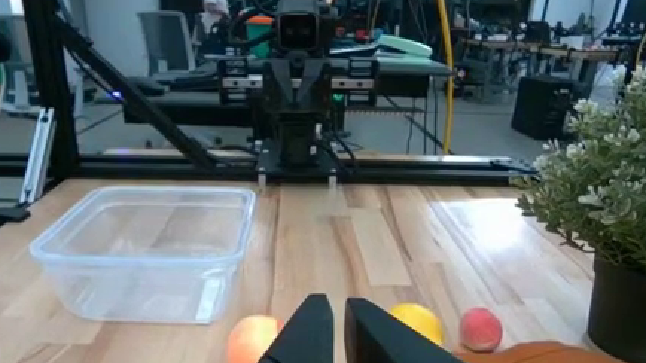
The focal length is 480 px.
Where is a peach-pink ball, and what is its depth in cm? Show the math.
Location: (481, 328)
Opposite edges: (460, 330), (502, 330)
Size in the image = 502 - 460 = 42 px
Actual size ≈ 3.1 cm
Distance from the camera = focal length · actual size / size in the image = 480 · 3.1 / 42 = 35.4 cm
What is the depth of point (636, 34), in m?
3.841
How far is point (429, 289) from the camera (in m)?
0.464
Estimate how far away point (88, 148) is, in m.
0.836
